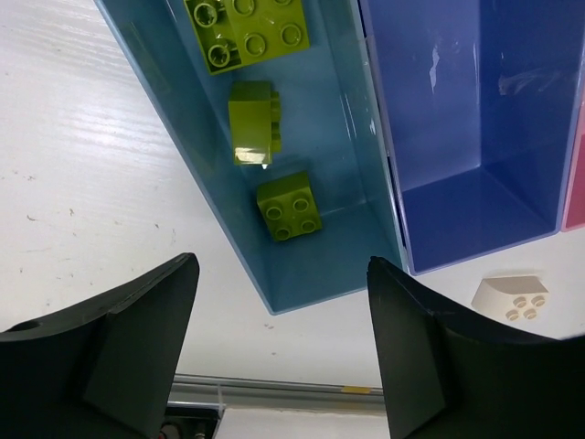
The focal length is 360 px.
In order to align with the lime green lego at x=240, y=32, should the arm translate left or right?

left

Tell me the distance from the camera to the lime green lego at x=240, y=32.

152 millimeters

